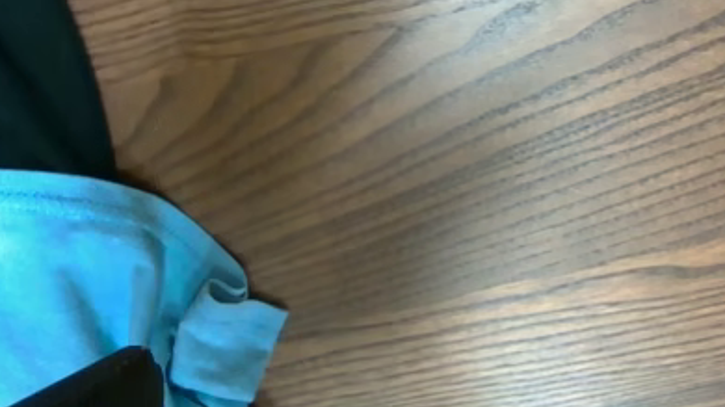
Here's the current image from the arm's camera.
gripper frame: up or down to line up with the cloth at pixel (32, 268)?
down
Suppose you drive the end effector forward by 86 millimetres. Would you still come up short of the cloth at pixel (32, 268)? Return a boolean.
True
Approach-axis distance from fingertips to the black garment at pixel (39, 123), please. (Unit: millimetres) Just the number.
137
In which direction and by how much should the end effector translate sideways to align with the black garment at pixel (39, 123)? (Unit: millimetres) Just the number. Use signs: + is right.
-154
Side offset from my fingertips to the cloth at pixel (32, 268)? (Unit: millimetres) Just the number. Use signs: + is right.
-155
